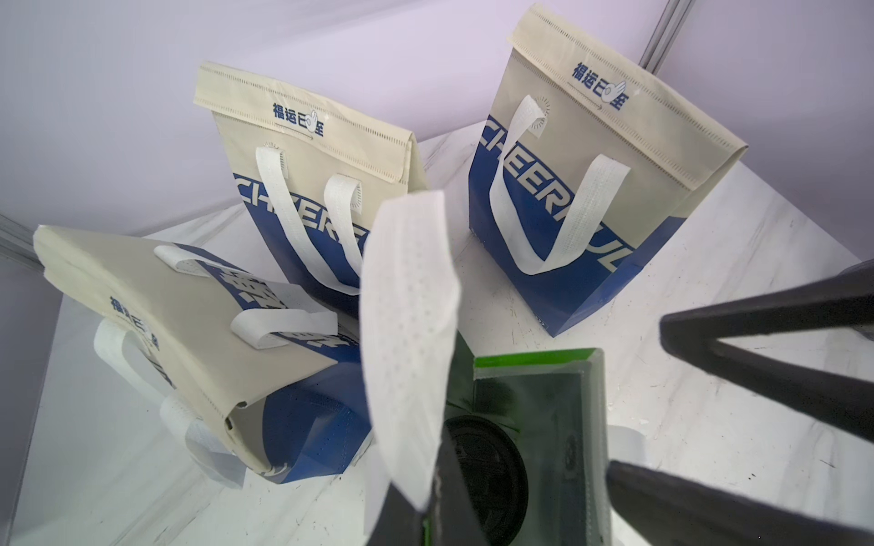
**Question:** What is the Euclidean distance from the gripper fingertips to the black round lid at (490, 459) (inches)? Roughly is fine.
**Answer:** 7 inches

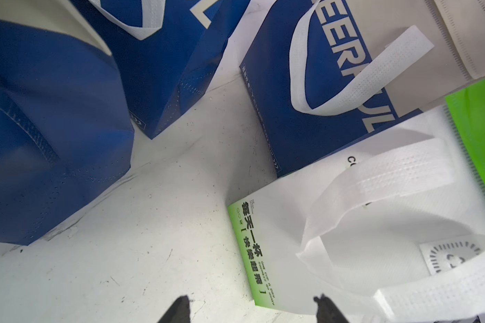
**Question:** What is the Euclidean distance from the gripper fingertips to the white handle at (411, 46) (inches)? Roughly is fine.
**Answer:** 9 inches

